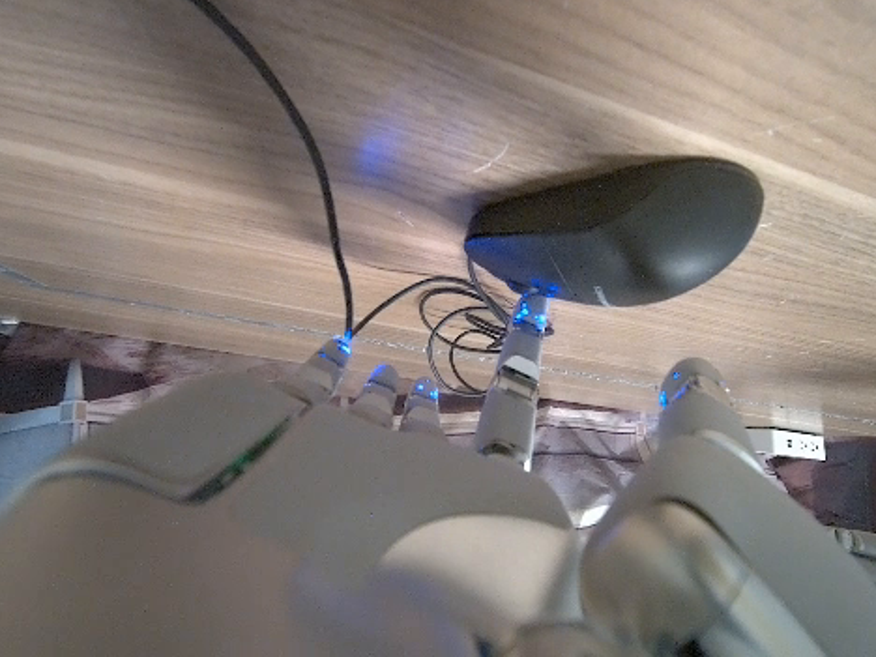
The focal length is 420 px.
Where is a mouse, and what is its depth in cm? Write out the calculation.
Position in the image: (618, 231)
Endpoints: (603, 173), (632, 305)
Apparent size = √((632 − 603)² + (305 − 173)²) = 135 px
Real size ≈ 4.3 cm
Depth = focal length × real size ÷ apparent size = 420 × 4.3 ÷ 135 = 13.4 cm
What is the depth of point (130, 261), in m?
0.279
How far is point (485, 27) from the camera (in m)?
0.095
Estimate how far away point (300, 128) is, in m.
0.124
